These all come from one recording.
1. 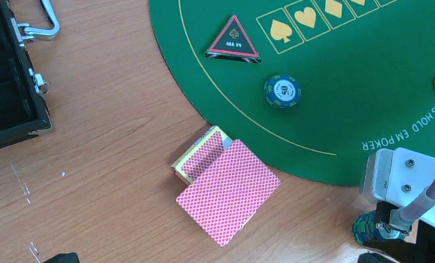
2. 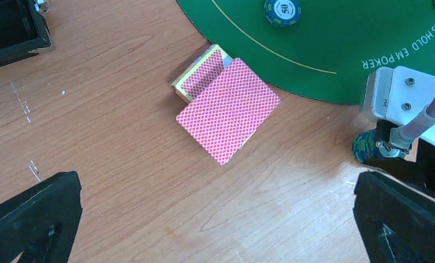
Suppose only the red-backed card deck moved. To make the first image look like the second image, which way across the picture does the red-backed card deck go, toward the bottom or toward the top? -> toward the top
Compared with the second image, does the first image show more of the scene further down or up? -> up
